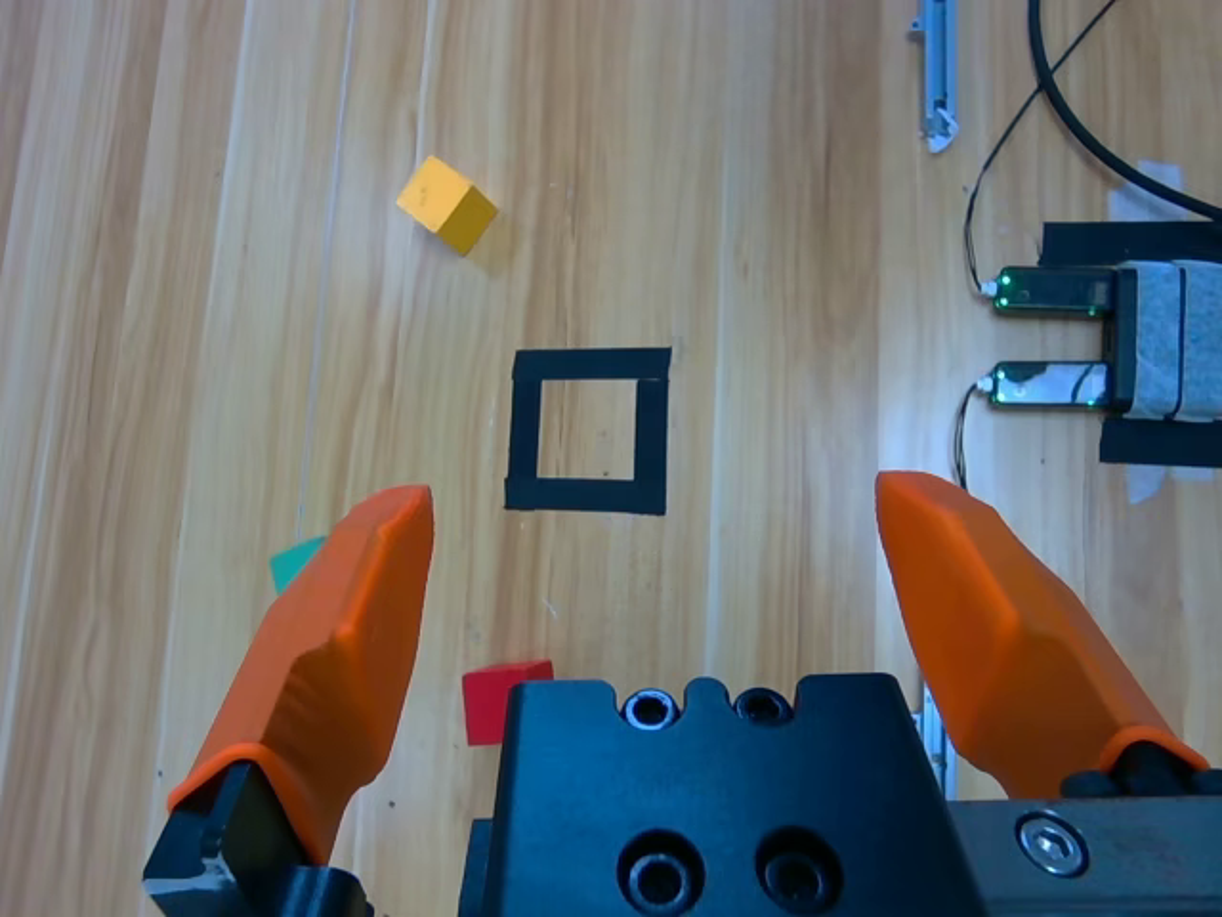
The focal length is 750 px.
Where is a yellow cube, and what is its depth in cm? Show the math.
Location: (447, 205)
Opposite edges: (412, 176), (482, 230)
Size in pixels = √((482 − 412)² + (230 − 176)²) = 88 px
Actual size ≈ 5.4 cm
Depth = focal length × actual size / size in pixels = 750 × 5.4 / 88 = 46.0 cm
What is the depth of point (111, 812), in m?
0.532
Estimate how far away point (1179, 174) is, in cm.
38.9
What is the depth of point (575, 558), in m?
0.457
